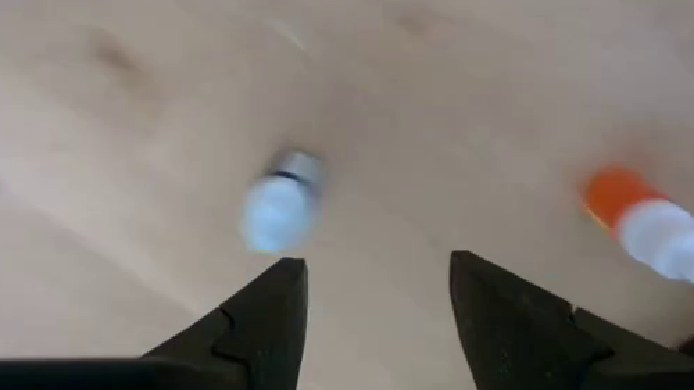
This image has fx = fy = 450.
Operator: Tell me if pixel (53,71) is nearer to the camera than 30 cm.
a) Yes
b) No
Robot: a)
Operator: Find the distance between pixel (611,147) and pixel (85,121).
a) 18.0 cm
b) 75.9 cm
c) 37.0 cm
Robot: a)
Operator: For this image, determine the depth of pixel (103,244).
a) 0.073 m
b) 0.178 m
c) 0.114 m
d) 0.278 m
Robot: b)
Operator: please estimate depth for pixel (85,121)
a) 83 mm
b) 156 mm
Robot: b)
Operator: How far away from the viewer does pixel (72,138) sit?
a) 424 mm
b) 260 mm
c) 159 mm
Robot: c)
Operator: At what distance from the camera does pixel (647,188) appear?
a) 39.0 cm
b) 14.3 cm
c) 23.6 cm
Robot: b)
